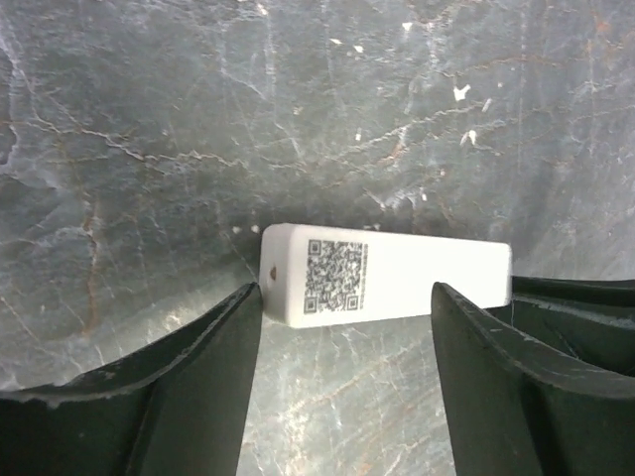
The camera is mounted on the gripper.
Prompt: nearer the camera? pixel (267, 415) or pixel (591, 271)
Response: Pixel (267, 415).

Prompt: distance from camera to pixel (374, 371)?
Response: Approximately 226 mm.

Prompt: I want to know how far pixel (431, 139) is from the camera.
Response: Approximately 196 mm.

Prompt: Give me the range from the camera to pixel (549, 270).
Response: Approximately 313 mm.

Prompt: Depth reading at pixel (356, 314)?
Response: Approximately 161 mm.

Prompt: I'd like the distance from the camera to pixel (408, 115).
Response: Approximately 184 mm.

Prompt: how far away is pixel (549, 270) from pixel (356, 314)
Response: Approximately 223 mm.

